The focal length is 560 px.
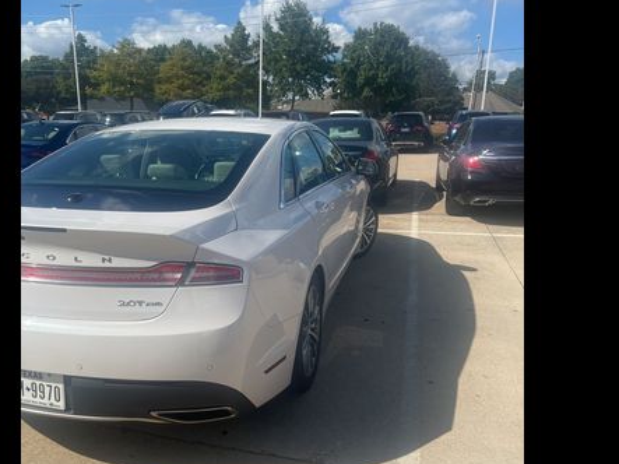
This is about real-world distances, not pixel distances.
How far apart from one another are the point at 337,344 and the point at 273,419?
3.53 ft

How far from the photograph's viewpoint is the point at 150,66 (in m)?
52.4

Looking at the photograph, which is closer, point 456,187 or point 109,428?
point 109,428

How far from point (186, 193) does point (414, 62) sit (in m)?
53.0

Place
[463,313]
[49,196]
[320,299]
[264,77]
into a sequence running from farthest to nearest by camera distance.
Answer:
[264,77] → [463,313] → [320,299] → [49,196]

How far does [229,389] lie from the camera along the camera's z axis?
231 centimetres

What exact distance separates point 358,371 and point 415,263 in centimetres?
282

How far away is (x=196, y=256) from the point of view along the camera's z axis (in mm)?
2250

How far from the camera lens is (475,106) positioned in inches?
2442

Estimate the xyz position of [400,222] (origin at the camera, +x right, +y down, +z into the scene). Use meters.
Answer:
(1.37, -0.13, 8.65)

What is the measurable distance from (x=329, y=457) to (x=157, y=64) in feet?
183

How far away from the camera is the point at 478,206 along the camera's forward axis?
10.2 meters

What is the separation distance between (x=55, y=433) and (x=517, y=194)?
23.5ft

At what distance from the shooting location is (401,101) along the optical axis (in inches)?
2021

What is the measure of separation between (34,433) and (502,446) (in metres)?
2.39

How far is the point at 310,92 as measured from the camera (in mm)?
54080

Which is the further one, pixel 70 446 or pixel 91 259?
pixel 70 446

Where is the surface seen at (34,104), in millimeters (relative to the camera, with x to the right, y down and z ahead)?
(-30258, -14087, 60738)

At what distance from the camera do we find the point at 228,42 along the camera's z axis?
55.9 meters

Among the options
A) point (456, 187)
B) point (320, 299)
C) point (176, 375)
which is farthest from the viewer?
point (456, 187)

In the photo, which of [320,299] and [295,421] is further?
[320,299]

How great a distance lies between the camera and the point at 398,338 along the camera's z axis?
4107mm

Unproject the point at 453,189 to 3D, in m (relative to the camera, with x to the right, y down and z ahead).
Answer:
(2.22, -0.65, 8.91)
